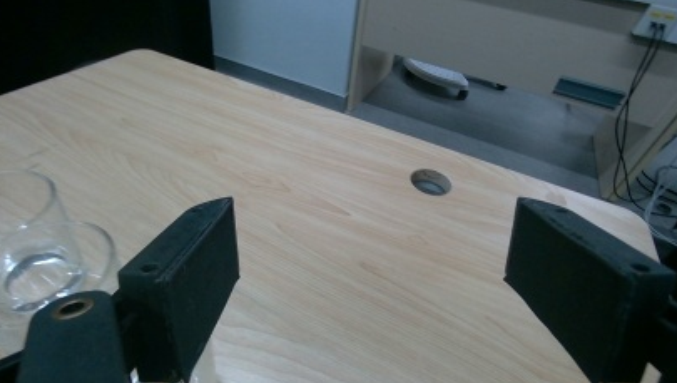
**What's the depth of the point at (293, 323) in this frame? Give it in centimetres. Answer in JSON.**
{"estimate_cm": 28.3}

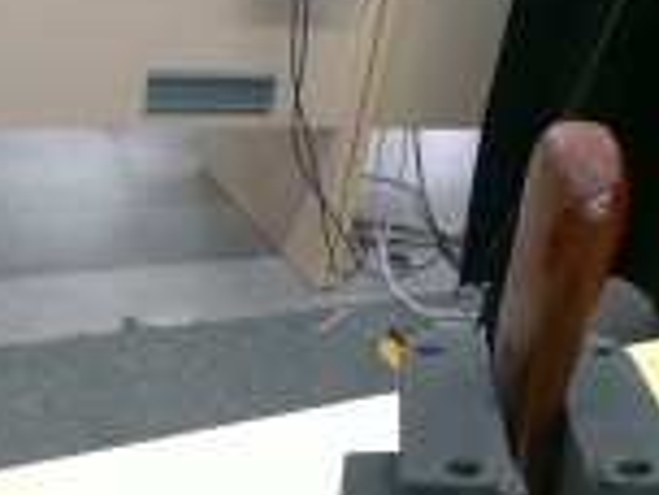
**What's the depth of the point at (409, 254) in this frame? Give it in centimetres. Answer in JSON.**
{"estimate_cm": 196.2}

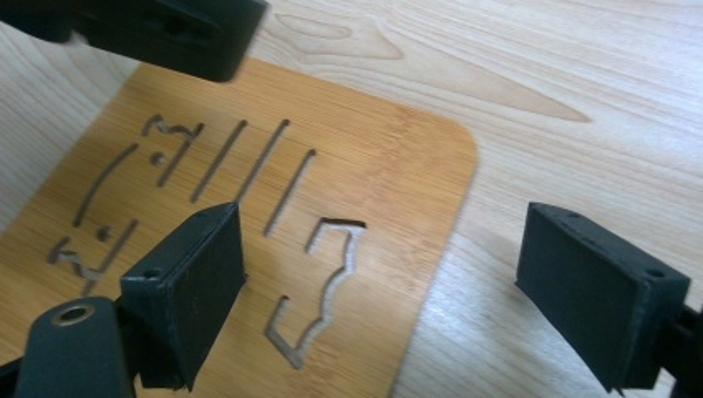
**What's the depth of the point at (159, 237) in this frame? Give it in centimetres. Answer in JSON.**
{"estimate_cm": 12.0}

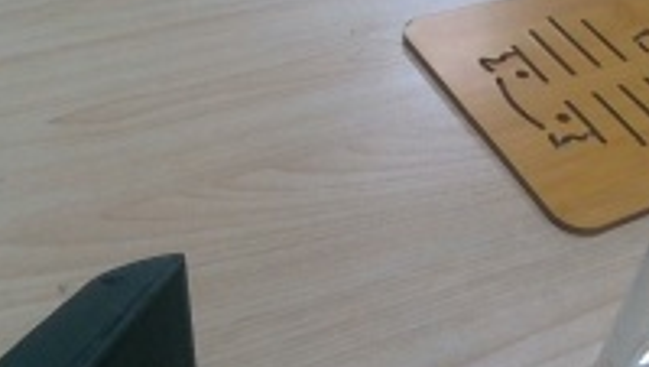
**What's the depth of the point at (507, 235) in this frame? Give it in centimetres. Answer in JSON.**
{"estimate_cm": 24.9}

